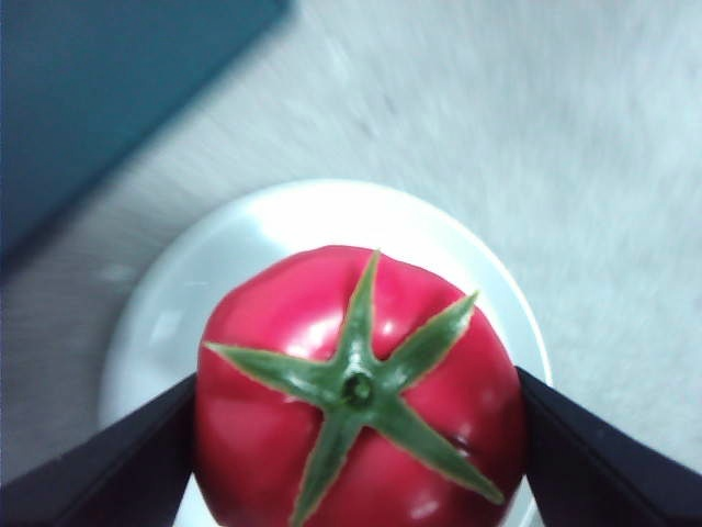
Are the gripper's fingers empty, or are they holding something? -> Holding something
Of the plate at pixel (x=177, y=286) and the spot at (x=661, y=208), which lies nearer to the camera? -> the plate at pixel (x=177, y=286)
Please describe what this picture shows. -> A red tomato with a green star-shaped stem top is held between two dark gripper fingers above a pale round plate on a grey surface, with a dark blue-green object in the upper left corner.
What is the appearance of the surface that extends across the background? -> Grey and slightly mottled
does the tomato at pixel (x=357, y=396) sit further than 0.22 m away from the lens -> no
